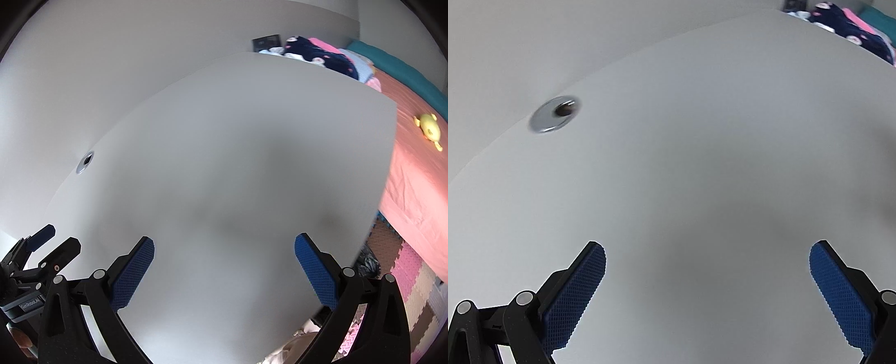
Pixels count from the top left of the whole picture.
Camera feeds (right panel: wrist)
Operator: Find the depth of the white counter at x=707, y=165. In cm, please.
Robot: 21.4 centimetres
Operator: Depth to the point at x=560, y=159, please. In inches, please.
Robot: 9.0 inches
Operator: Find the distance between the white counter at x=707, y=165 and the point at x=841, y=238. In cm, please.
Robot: 13.0 centimetres
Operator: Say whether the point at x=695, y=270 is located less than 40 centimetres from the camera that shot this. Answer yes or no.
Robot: yes
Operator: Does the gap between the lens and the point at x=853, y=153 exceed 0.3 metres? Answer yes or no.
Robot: no
